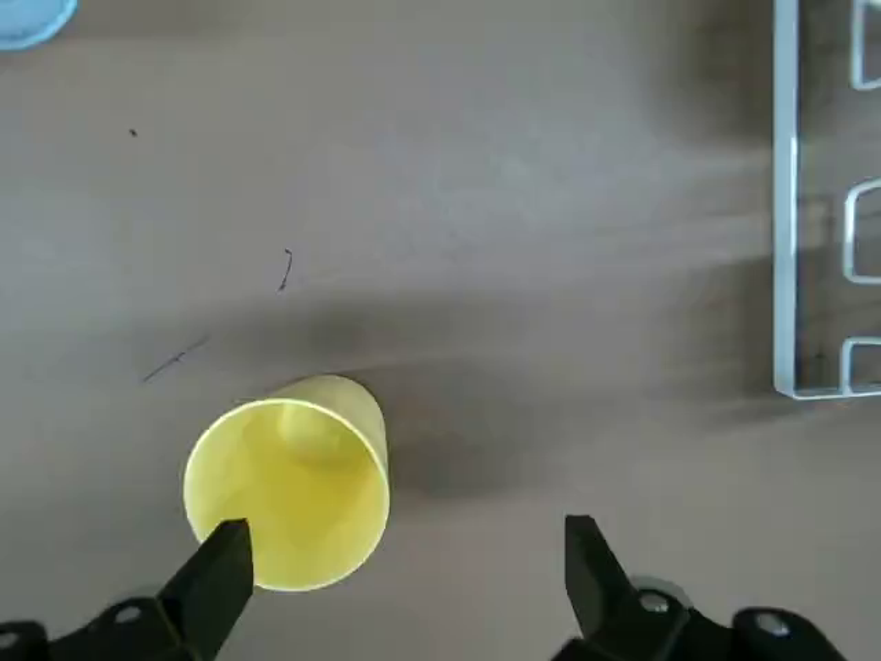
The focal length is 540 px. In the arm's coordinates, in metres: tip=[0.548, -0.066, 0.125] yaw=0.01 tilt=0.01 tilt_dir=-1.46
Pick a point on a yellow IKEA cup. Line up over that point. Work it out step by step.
Yellow IKEA cup: pixel (289, 484)
Going straight down, the gripper lands at: (426, 409)
Offset right in the image ~ -0.064 m
Offset up in the image ~ -0.029 m
Image right, in the arm's axes = (cos(yaw), sin(yaw)) = (cos(0.01), sin(0.01)) = (1.000, 0.010)
Image up, in the arm's axes = (-sin(yaw), cos(yaw)) = (-0.010, 1.000)
Move = offset right * image right + offset up * image up = -0.064 * (1.000, 0.010) + (-0.029) * (-0.010, 1.000) = (-0.064, -0.030) m
Goal = tip + move = (0.548, -0.066) + (-0.064, -0.030) = (0.484, -0.096) m
Distance to move = sqrt((-0.064)**2 + (-0.030)**2) = 0.071 m
Lined up already (within 0.02 m)? 0.071 >= 0.02, so no
